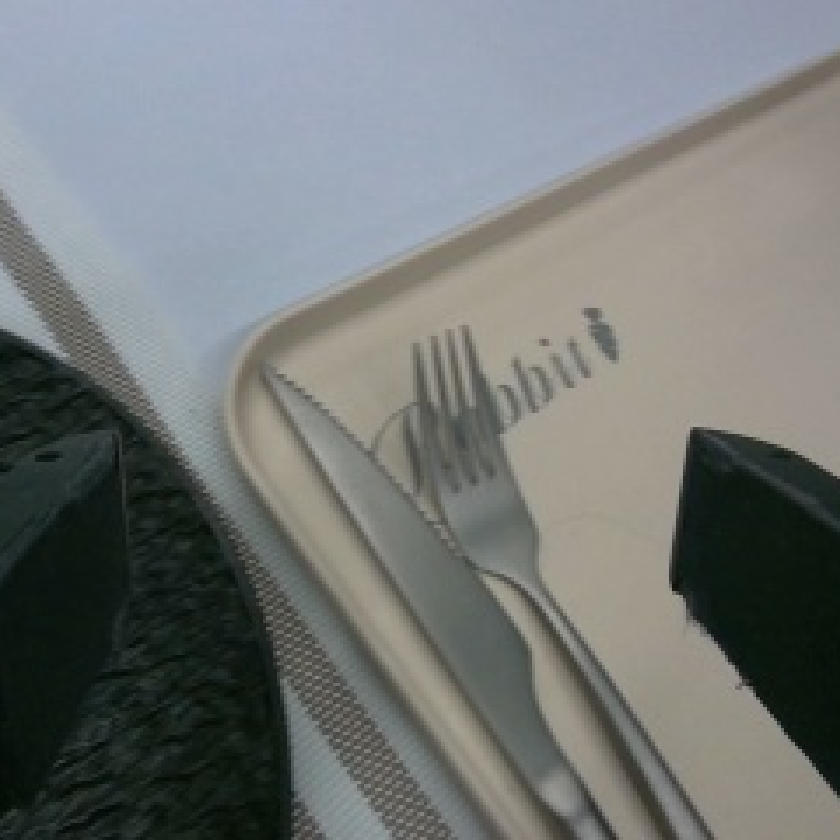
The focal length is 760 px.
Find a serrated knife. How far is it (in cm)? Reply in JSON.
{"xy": [470, 628], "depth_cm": 18.7}
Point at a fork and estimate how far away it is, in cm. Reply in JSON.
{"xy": [460, 453], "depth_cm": 20.9}
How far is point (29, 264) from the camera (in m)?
0.212
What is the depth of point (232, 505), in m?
0.189
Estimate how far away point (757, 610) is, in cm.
8.4
